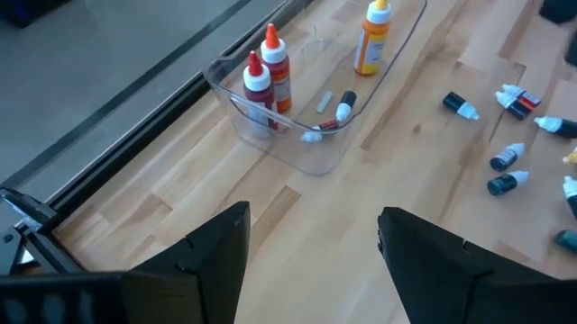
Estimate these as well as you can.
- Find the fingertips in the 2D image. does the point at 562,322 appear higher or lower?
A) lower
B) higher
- A) lower
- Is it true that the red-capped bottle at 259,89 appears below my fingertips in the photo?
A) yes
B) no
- B) no
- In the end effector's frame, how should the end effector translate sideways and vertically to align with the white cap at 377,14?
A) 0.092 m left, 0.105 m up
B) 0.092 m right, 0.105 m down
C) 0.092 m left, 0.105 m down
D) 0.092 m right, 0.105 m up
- D) 0.092 m right, 0.105 m up
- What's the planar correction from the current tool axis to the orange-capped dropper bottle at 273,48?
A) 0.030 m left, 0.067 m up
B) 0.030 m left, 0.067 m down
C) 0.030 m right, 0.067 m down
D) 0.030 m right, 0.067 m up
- A) 0.030 m left, 0.067 m up
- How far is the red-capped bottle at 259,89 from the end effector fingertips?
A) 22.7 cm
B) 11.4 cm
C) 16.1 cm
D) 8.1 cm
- A) 22.7 cm
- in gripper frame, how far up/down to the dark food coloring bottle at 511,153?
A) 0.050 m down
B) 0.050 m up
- A) 0.050 m down
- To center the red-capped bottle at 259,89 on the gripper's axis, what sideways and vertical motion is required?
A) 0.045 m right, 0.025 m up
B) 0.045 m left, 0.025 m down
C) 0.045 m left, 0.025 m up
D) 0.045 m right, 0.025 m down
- C) 0.045 m left, 0.025 m up
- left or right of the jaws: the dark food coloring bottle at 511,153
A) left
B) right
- B) right
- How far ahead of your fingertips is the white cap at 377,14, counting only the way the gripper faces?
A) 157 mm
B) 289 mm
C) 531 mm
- B) 289 mm
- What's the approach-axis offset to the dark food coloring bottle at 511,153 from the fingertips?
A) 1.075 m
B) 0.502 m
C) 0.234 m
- C) 0.234 m
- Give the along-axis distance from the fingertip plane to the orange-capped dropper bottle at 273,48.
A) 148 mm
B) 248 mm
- B) 248 mm
